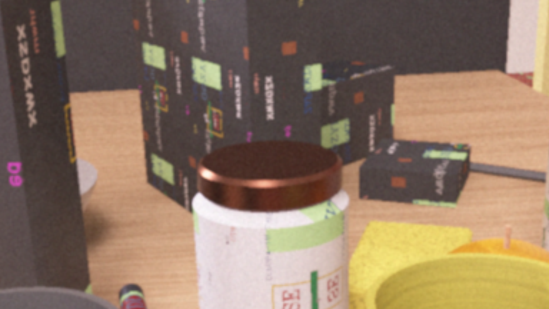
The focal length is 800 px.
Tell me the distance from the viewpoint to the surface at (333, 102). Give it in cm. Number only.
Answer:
66.2
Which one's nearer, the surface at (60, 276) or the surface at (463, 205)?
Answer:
surface at (60, 276)
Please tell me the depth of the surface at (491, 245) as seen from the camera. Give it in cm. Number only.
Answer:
35.2
